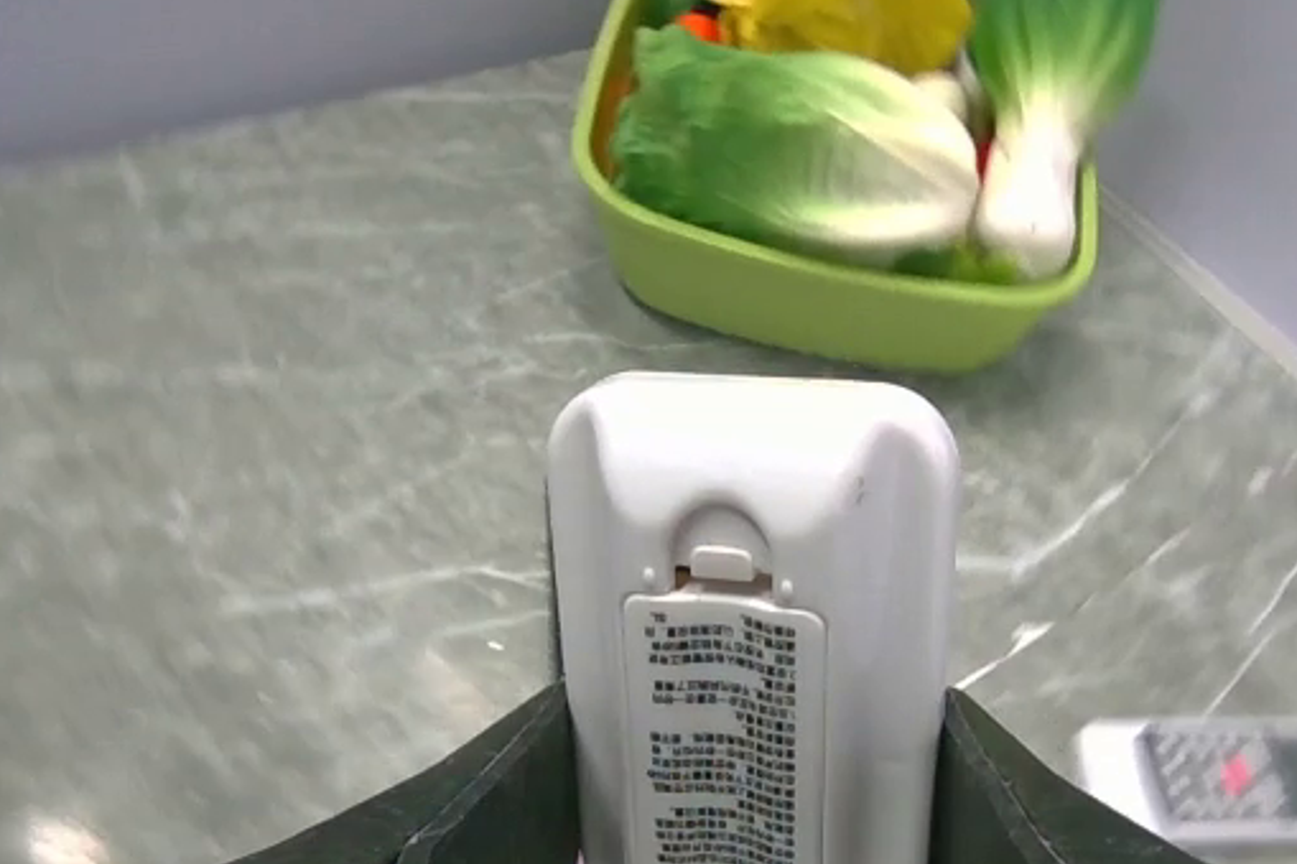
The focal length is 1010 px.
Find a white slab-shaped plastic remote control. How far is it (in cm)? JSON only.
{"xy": [752, 528], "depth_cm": 11.0}
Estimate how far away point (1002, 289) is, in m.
0.504
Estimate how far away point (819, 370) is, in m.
0.549
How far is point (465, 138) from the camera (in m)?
0.603
